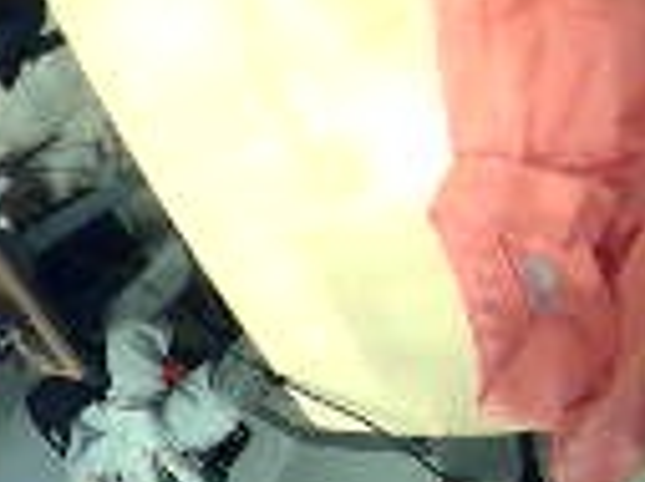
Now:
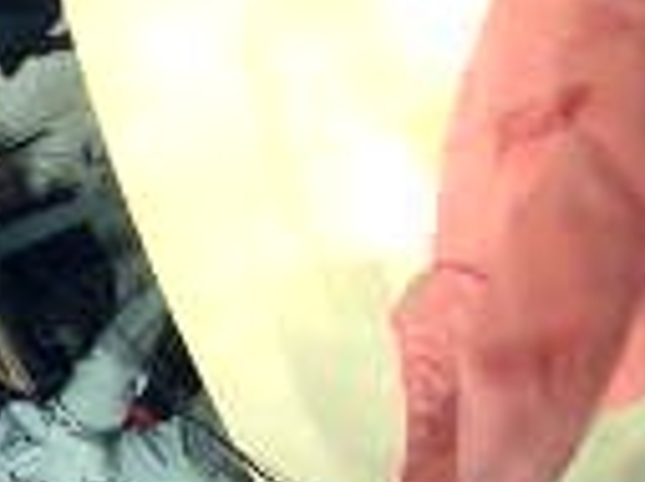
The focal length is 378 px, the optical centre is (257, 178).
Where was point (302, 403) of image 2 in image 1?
[322, 302]
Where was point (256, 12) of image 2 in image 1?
out of view
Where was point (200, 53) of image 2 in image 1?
out of view
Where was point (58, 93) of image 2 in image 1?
[60, 97]
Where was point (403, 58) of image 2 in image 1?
out of view
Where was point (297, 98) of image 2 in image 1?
[252, 9]
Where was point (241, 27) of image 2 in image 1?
out of view
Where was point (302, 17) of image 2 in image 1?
out of view
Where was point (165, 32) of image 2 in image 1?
out of view
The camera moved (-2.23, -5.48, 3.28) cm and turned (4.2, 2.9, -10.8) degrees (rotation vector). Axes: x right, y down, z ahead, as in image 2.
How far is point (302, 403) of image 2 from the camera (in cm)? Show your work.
Same point in image 1: (322, 302)
Lens distortion: too large to triangulate
Depth ≈ 32.7 cm
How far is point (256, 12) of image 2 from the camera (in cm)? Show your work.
Same point in image 1: out of view, so can't triangulate
Depth ≈ 24.6 cm
